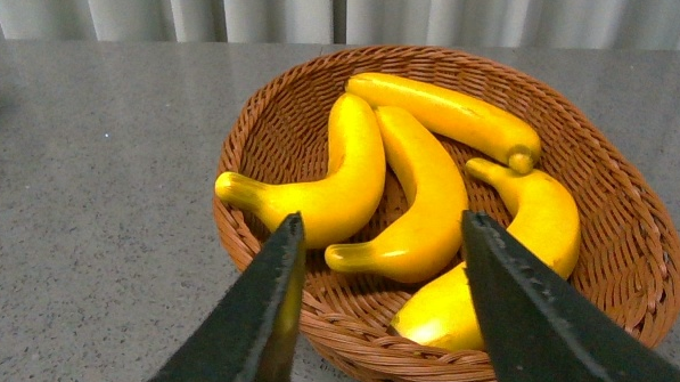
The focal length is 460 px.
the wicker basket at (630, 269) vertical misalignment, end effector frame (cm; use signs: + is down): 11
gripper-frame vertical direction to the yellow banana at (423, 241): down
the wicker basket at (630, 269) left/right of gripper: right
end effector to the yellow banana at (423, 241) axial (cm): 11
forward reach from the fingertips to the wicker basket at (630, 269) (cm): 9
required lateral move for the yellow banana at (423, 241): right
